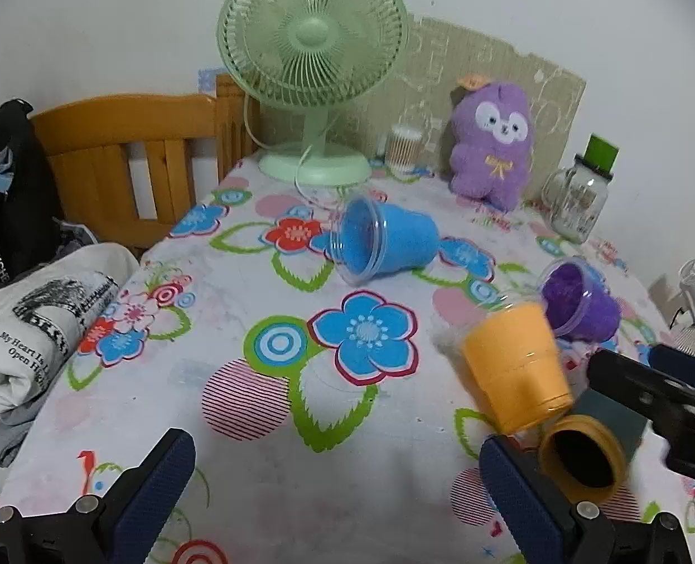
Operator: I want the depth gap: how far behind the floral tablecloth at 275,446 is the wooden headboard at 125,151? Answer in inches. Format: JSON
Robot: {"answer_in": 16.1}
Operator: I want the depth gap: how far behind the green fan at 311,57 is the green lid at 600,154? Answer in inches. Format: JSON
Robot: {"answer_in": 3.1}
Operator: I want the depth gap: how far behind the orange cup at 515,365 is the purple plush toy at 489,140? Answer in inches. Format: JSON
Robot: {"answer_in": 11.0}
Operator: I want the depth gap: how far behind the purple cup at 582,302 is the small cotton-swab pot at 404,147? Answer in inches. Format: JSON
Robot: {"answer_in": 11.5}
Operator: I want the depth gap: how far behind the spot at 621,415 is the spot at 351,201? Answer in inches. Format: JSON
Robot: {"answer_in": 5.8}
Operator: How far away does the blue cup at 386,237 sit from the point where this was shot? Answer in inches. Format: JSON
Robot: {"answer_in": 10.5}
